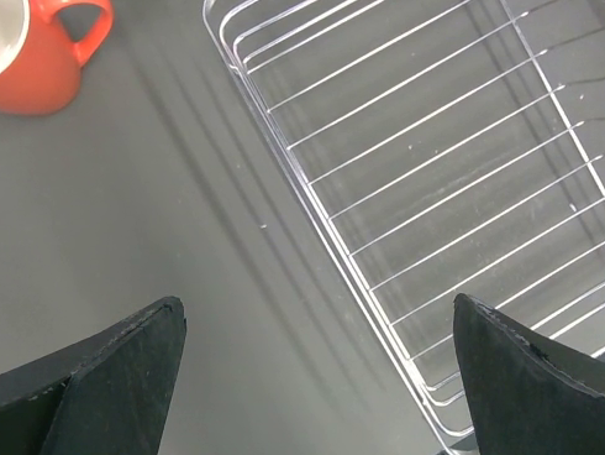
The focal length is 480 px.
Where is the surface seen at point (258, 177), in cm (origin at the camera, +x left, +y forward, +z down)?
(3.3, 37.3, -3.8)

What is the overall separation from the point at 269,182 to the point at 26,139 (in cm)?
18.4

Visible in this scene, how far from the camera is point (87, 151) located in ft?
1.203

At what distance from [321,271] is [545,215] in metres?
0.186

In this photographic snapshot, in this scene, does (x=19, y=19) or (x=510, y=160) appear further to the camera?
(x=510, y=160)

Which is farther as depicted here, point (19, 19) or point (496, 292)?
point (496, 292)

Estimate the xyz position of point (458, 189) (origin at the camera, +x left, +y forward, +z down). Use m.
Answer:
(-0.124, 0.380, -0.030)

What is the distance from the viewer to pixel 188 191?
1.214ft

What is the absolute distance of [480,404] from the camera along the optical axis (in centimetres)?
11.8

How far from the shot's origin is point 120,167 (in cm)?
36.8

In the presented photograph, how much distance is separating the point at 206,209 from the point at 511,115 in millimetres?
251

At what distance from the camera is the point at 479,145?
38.2cm

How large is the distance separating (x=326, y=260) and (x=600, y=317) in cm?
23.2

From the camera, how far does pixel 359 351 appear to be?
0.375 metres

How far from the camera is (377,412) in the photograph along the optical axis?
37.5cm

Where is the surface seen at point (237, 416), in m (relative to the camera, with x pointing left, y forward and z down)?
(0.050, 0.370, 0.146)

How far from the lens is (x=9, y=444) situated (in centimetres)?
6.7

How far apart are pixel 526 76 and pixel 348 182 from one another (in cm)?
16.8

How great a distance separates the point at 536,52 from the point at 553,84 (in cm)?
2.9

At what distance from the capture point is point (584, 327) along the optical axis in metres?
0.384
